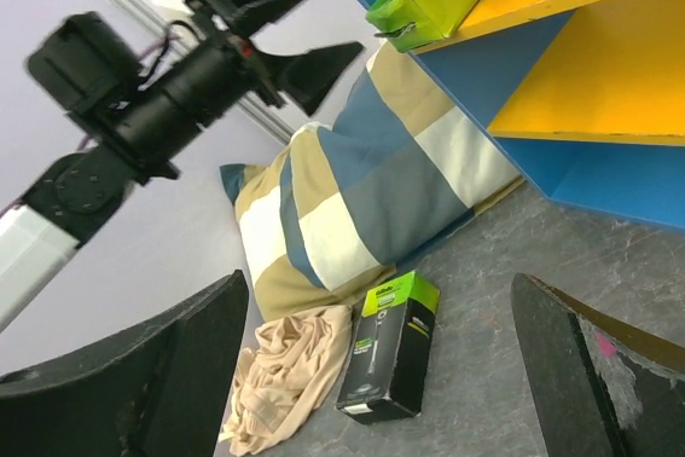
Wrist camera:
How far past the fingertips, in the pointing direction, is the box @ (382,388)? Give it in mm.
124 mm.
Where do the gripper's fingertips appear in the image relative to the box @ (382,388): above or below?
Above.
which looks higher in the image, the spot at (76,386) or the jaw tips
The jaw tips.
